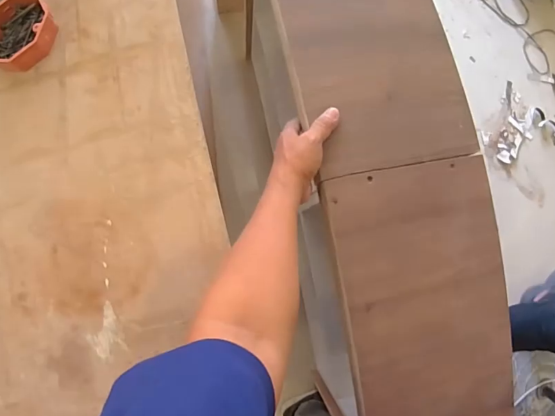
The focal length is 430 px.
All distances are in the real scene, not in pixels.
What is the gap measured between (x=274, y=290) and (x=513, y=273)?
3.873 feet

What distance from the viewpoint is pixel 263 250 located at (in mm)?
395

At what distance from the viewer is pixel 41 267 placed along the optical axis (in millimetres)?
449

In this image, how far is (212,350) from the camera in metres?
0.301

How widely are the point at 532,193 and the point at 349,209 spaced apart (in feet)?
3.608

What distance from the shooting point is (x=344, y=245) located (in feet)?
1.773

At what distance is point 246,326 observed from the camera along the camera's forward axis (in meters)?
0.340

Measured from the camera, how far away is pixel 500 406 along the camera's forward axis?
53.2 cm

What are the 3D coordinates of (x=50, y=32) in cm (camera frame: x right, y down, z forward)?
(-28.3, -22.6, 45.3)

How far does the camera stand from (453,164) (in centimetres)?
55.6

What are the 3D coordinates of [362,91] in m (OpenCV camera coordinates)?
(0.112, -0.156, 0.548)

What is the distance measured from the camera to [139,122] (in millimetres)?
473

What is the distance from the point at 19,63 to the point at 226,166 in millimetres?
883

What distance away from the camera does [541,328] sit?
2.653 feet

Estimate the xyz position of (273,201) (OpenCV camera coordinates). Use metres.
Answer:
(-0.004, -0.007, 0.468)
